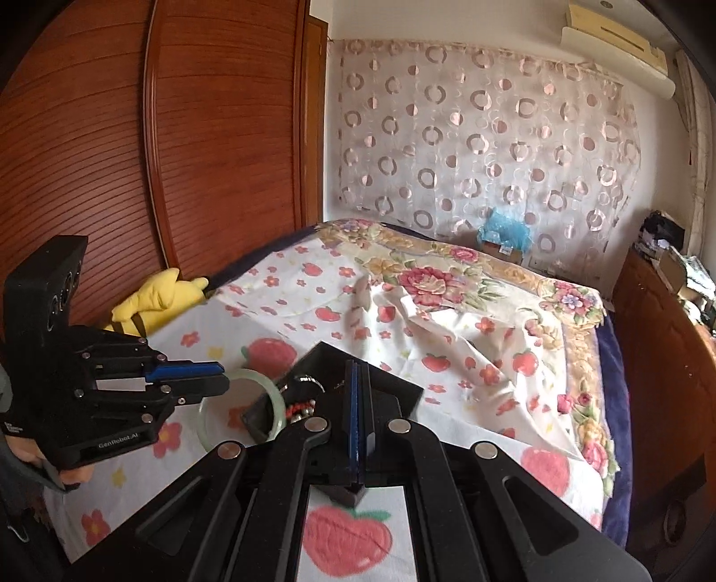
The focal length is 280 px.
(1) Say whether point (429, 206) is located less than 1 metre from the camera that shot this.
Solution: No
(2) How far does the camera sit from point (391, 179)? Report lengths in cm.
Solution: 193.2 centimetres
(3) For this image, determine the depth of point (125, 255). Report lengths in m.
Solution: 0.638 metres
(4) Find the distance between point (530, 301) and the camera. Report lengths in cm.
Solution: 96.0 centimetres
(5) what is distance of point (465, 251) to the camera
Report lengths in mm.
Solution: 1236 millimetres
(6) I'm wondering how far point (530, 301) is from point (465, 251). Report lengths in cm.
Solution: 40.9 centimetres
